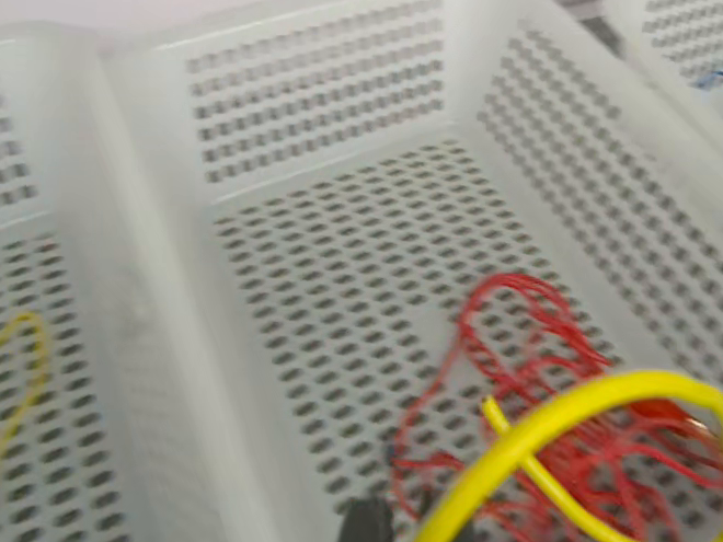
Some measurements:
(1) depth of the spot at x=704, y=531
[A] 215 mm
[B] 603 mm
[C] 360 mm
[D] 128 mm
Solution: C
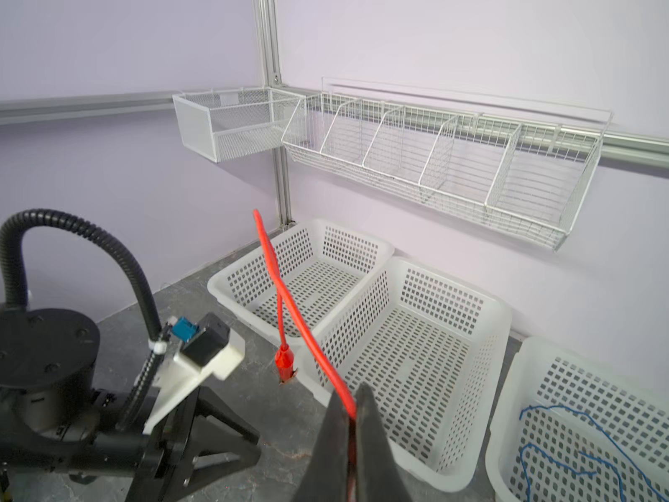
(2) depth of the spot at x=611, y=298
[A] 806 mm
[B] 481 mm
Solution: B
